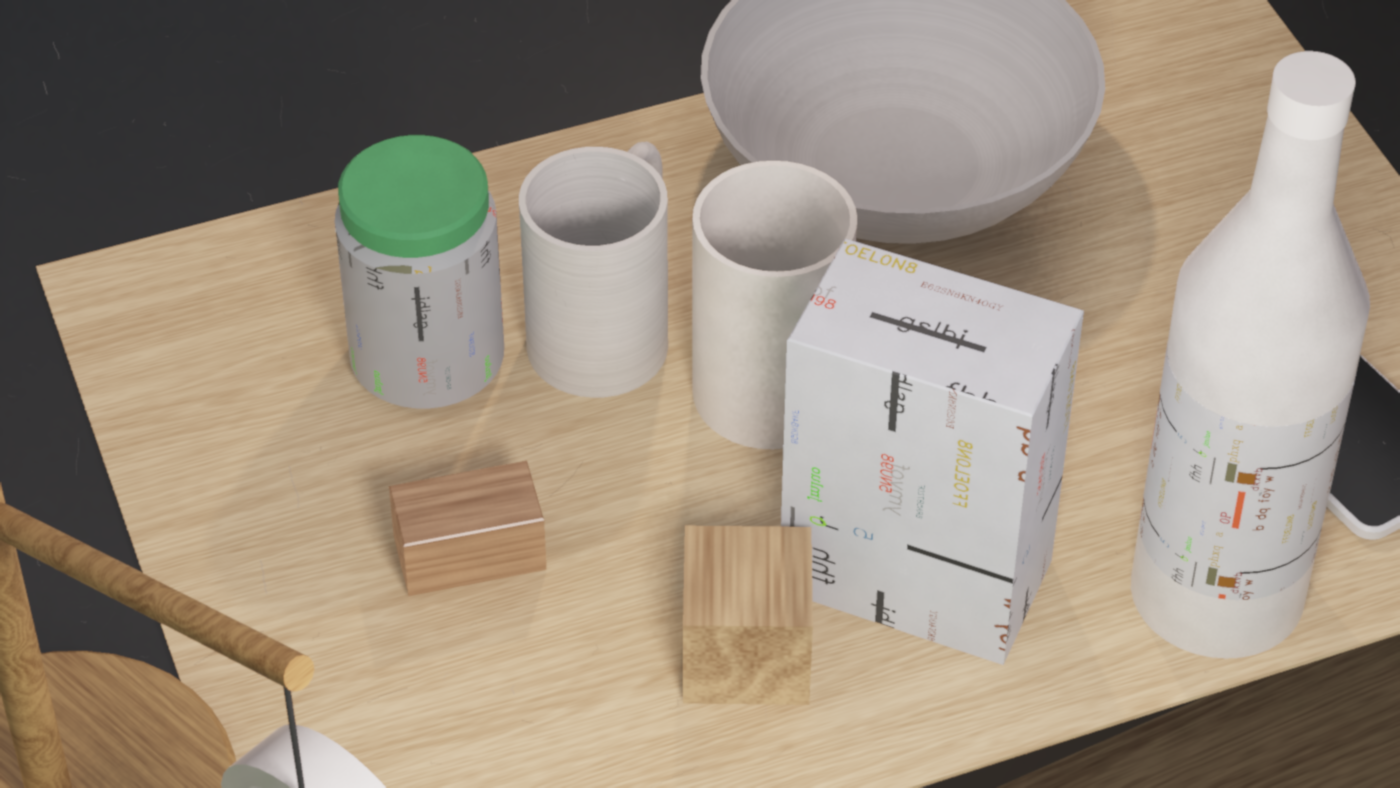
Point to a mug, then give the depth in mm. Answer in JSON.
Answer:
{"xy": [596, 290], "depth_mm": 1471}

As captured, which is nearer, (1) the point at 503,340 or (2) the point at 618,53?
(1) the point at 503,340

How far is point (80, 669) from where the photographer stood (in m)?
1.399

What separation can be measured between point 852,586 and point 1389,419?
27.0 centimetres

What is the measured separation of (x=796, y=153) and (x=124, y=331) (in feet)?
1.106

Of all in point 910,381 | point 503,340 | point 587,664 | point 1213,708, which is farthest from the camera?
point 1213,708

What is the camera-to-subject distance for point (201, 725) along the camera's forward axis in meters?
1.380

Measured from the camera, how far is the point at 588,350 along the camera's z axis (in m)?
1.500

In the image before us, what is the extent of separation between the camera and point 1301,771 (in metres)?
2.188

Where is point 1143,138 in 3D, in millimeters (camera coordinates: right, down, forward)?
(220, -127, 1640)

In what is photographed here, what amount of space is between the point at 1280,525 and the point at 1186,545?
42 millimetres

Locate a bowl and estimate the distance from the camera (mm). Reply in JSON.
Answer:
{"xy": [909, 102], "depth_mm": 1650}

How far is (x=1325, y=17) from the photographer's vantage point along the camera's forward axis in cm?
170.5

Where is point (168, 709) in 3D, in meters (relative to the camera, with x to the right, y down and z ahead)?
(-0.222, 0.132, 1.385)

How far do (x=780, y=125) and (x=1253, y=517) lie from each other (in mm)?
380

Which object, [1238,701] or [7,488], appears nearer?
[7,488]

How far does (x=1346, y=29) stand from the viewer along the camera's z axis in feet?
5.574

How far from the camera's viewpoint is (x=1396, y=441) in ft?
4.905

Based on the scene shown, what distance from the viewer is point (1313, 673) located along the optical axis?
2243 millimetres
